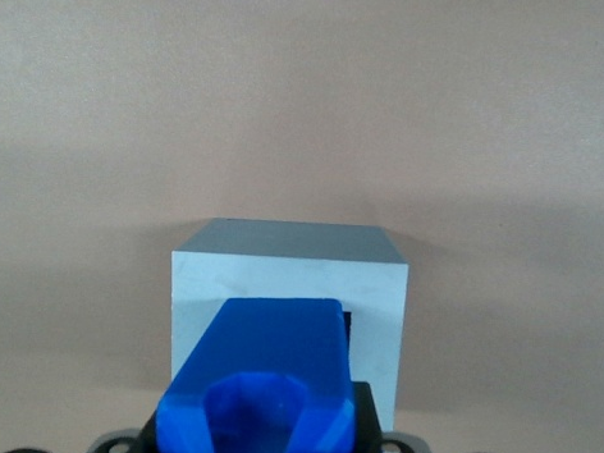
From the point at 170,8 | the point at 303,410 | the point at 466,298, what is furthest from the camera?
the point at 466,298

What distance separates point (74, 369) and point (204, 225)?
0.370ft

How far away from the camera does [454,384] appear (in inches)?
10.99

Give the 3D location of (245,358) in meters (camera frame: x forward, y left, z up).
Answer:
(0.133, 0.015, -0.036)

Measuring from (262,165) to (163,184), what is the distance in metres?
0.054

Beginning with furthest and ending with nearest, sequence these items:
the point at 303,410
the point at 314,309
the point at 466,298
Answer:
1. the point at 466,298
2. the point at 314,309
3. the point at 303,410

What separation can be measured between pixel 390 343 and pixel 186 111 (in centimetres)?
15.4

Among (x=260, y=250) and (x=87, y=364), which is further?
(x=87, y=364)

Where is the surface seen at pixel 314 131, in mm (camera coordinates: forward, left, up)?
(256, -6, 49)

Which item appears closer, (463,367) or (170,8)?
(170,8)

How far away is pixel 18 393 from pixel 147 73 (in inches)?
7.71

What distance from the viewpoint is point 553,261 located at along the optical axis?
266mm

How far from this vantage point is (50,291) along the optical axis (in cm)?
27.2

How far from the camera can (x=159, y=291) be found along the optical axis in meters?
0.271

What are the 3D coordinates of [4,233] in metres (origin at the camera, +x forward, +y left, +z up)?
(0.267, 0.161, -0.004)

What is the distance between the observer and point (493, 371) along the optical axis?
278mm

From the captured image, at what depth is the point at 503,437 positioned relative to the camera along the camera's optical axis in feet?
0.934

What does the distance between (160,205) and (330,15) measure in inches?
5.16

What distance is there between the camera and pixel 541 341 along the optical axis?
0.274 m

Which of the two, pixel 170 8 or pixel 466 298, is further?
pixel 466 298

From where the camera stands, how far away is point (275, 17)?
246 mm

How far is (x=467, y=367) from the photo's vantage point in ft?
0.910

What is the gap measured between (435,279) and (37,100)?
230 millimetres
